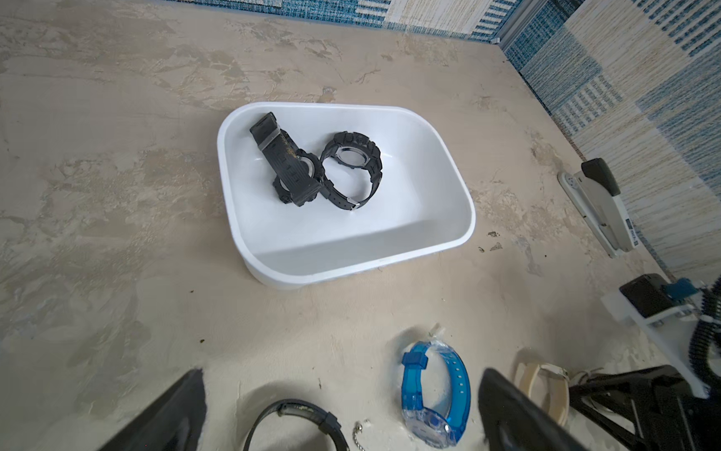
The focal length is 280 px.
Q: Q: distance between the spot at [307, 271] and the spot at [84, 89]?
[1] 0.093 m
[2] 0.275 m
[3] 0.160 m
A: 2
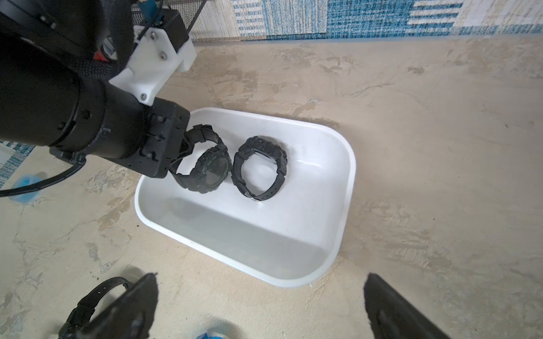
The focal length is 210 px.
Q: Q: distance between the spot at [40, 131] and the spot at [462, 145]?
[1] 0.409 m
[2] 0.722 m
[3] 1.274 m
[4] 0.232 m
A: 1
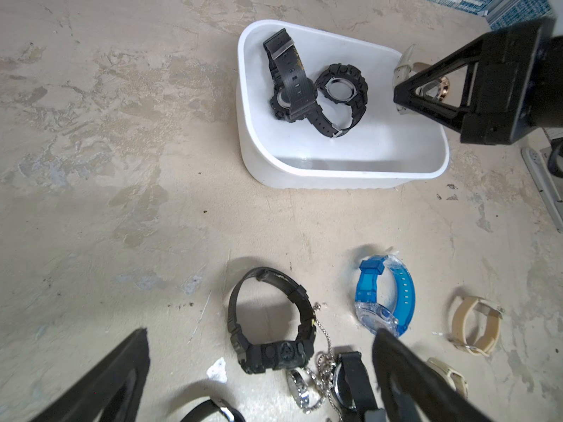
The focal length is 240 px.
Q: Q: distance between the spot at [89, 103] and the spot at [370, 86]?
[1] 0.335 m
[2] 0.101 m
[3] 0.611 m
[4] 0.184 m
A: 1
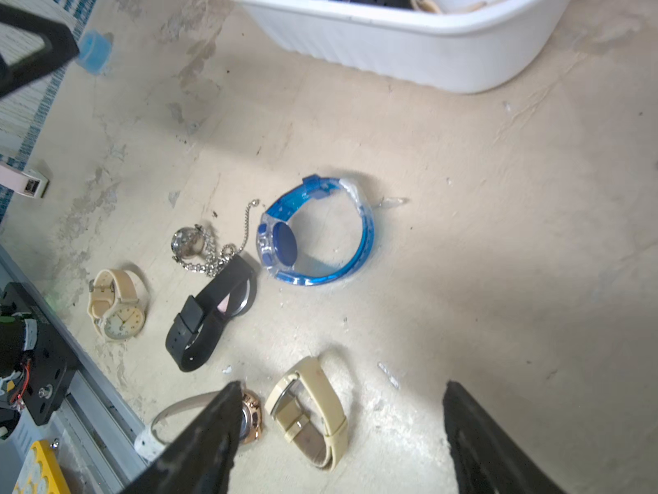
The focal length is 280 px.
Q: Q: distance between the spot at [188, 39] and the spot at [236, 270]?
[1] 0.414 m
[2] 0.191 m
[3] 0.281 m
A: 3
